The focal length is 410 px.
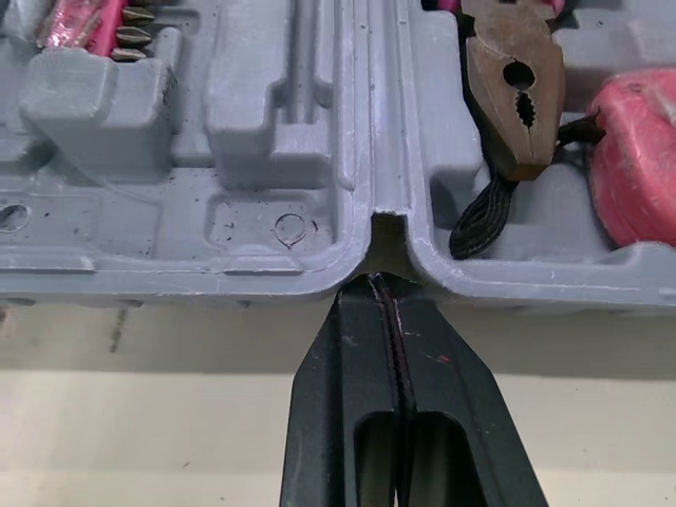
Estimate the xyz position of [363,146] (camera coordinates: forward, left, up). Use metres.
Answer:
(0.096, -0.005, 0.025)

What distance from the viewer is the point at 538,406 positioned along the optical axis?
98mm

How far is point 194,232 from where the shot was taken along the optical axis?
10.5cm

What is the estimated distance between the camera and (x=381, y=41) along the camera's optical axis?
4.32 inches

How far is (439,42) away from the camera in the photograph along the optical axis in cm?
11.4

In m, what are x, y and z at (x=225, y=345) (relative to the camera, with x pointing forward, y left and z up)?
(0.101, 0.028, -0.023)

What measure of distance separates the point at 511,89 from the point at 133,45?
0.351ft

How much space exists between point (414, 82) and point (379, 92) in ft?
0.035

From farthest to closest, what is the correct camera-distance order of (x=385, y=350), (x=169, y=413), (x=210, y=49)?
1. (x=210, y=49)
2. (x=169, y=413)
3. (x=385, y=350)

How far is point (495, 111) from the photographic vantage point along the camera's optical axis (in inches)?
4.09

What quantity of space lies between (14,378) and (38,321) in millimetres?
14

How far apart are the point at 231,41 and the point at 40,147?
0.188 ft

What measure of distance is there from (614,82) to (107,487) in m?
0.159

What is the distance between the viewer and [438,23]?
11.7cm

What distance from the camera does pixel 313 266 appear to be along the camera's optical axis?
0.084 metres

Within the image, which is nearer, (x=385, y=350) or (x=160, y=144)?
(x=385, y=350)

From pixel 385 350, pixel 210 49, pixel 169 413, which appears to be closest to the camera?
pixel 385 350

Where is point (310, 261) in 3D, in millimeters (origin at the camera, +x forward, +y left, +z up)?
(84, 6, -2)

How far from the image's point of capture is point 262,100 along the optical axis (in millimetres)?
106

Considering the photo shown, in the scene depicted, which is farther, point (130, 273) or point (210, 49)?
point (210, 49)

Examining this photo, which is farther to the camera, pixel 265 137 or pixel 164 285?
pixel 265 137

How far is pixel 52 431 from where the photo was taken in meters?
0.094

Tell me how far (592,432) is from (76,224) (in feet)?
0.453
